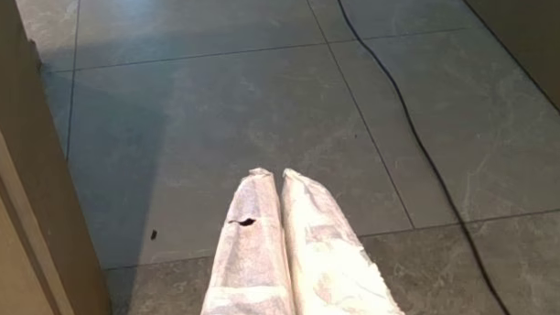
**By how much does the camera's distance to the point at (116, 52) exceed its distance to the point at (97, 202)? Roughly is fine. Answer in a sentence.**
Relative to the camera, the point at (116, 52) is deeper than the point at (97, 202) by 0.38 metres.

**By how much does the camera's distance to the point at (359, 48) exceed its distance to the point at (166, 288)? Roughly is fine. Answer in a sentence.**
Relative to the camera, the point at (359, 48) is deeper than the point at (166, 288) by 0.56 metres.

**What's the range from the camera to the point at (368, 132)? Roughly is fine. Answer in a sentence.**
From the viewpoint of this photo, the point at (368, 132) is 1.24 metres away.

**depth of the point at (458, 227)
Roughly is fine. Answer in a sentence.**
The distance between the lens and the point at (458, 227) is 1.05 metres.

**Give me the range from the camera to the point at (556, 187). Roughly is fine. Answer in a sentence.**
From the lens, the point at (556, 187) is about 1.13 metres away.

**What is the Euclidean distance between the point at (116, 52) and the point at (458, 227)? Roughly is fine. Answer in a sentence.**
Taking depth into account, the point at (116, 52) and the point at (458, 227) are 0.88 metres apart.

